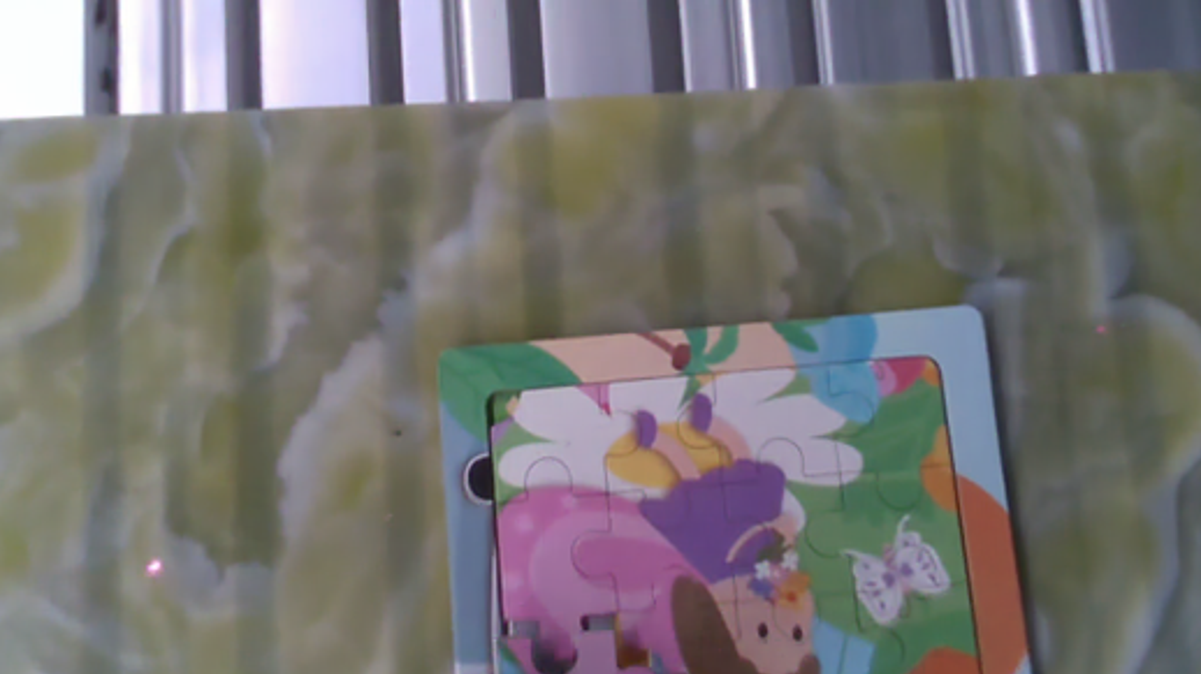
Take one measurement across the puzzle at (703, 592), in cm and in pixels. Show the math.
Real size ≈ 14.4 cm
Opposite edges: (459, 611), (1014, 568)
Size in pixels = √((1014 − 459)² + (611 − 568)²) = 557 px
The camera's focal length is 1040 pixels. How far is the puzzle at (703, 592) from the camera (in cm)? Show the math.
Depth = focal length × real size ÷ size in pixels = 1040 × 14.4 ÷ 557 = 26.9 cm
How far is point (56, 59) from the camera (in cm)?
29.7
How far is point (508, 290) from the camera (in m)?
0.29
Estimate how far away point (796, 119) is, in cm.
29.3
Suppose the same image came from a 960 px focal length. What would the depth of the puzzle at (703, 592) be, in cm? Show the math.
Depth = focal length × real size ÷ size in pixels = 960 × 14.4 ÷ 557 = 24.8 cm
